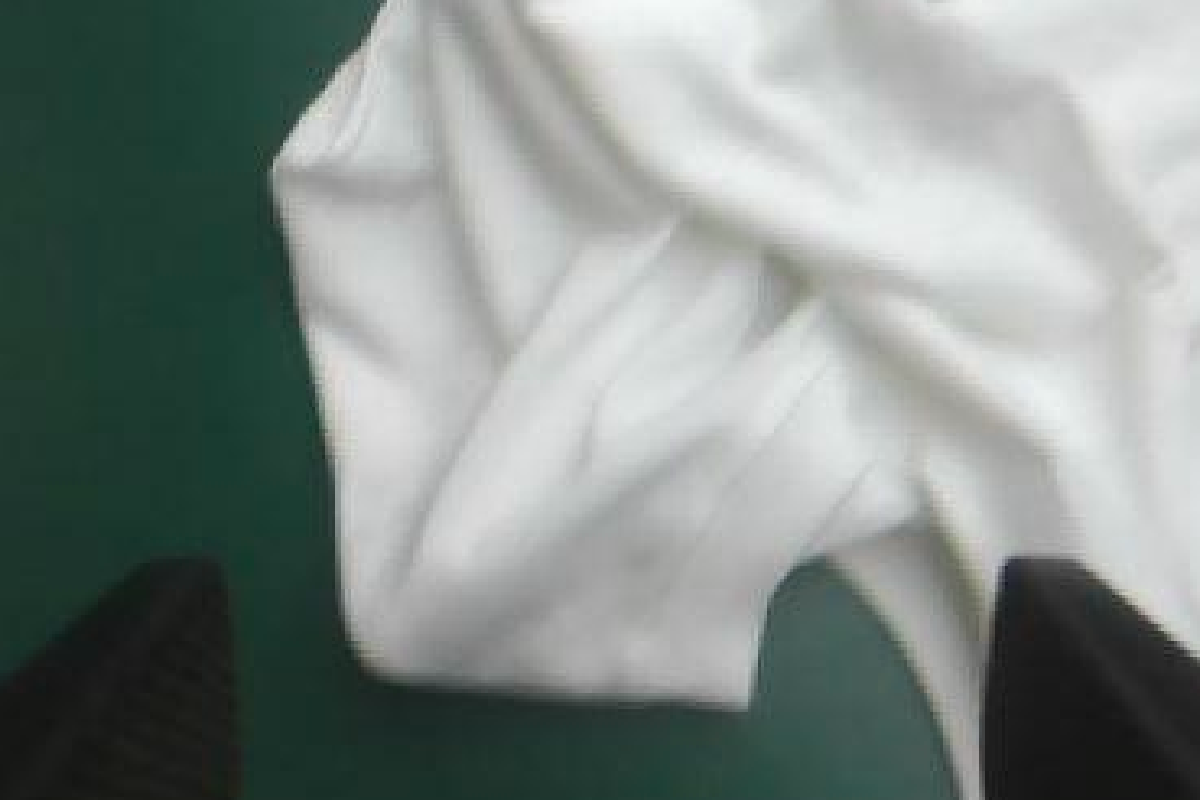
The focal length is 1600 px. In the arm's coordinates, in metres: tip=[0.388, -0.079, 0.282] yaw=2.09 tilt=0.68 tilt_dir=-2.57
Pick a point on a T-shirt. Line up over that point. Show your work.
T-shirt: pixel (752, 229)
Spot straight below the gripper: (665, 732)
Offset right in the picture ≈ 0.022 m
Offset up in the picture ≈ 0.100 m
Picture right, in the arm's axes = (cos(yaw), sin(yaw)) = (cos(2.09), sin(2.09)) = (-0.496, 0.868)
Picture up, in the arm's axes = (-sin(yaw), cos(yaw)) = (-0.868, -0.496)
Move = offset right * picture right + offset up * picture up = 0.022 * (-0.496, 0.868) + 0.100 * (-0.868, -0.496) = (-0.098, -0.031) m
Target = tip + move = (0.388, -0.079) + (-0.098, -0.031) = (0.290, -0.110) m
Distance to move = sqrt((-0.098)^2 + (-0.031)^2) = 0.103 m
Already lined up (within 0.02 m)? 0.103 >= 0.02, so no
